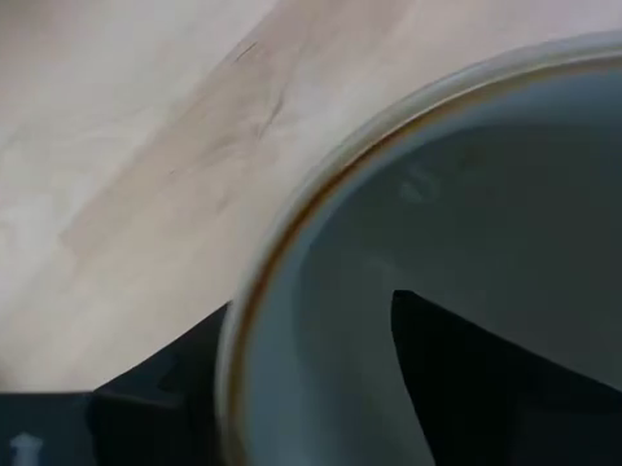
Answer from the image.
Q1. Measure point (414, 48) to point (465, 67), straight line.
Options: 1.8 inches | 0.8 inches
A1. 0.8 inches

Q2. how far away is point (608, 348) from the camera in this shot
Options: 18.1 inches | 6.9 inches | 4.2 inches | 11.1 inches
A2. 6.9 inches

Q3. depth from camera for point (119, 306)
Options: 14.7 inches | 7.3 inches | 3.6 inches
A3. 7.3 inches

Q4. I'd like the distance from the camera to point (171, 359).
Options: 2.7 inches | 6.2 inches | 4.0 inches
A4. 2.7 inches

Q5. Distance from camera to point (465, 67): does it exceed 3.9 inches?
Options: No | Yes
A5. Yes

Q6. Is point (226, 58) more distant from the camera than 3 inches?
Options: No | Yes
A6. Yes

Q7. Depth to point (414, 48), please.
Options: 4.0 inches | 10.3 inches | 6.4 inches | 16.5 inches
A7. 6.4 inches

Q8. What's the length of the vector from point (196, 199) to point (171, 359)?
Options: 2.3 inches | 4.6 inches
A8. 4.6 inches

